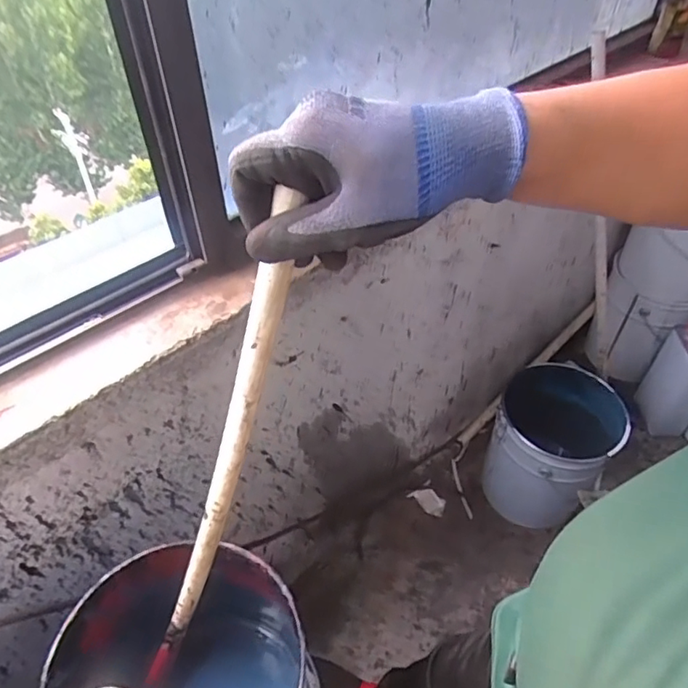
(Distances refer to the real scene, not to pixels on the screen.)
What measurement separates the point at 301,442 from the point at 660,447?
1183 mm

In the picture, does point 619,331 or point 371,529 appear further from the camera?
point 619,331

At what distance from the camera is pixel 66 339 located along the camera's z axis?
0.71 m

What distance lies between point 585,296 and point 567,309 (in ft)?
0.22

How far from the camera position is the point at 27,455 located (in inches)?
24.95

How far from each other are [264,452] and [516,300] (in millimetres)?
838

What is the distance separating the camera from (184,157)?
69.2 cm

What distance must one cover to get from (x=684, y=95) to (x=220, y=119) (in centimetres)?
53.5

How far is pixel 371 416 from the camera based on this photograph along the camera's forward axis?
124.2 cm

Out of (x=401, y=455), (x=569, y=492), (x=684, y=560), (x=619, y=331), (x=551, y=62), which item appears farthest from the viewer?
(x=619, y=331)

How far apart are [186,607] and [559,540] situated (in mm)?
406

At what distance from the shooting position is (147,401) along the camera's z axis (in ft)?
2.38

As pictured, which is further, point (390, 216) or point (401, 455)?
point (401, 455)

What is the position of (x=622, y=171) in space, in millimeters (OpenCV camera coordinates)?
(168, -104, 339)

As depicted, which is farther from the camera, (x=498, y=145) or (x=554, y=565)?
(x=554, y=565)

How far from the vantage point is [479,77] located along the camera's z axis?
1037 millimetres

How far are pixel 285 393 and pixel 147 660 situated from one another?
0.42m

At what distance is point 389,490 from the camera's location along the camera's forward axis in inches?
60.83

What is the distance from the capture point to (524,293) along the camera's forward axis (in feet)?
4.95

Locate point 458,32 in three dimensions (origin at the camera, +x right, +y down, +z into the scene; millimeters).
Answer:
(193, -522, 945)

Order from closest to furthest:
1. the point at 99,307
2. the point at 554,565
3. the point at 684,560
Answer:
the point at 684,560 → the point at 554,565 → the point at 99,307

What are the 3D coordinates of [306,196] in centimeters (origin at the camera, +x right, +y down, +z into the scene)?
(-2.0, -8.0, 30.8)

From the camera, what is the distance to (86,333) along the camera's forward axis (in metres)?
0.72
